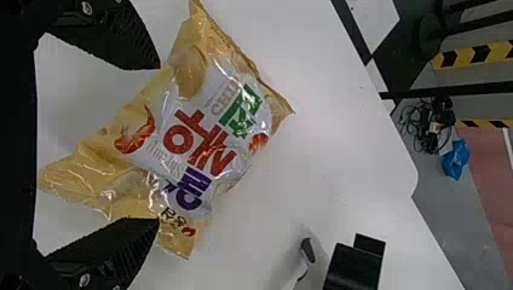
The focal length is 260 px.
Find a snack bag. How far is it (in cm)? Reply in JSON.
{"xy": [150, 169], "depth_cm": 24.9}
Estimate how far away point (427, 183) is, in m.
2.192
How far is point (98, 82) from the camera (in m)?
0.285
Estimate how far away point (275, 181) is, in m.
0.418
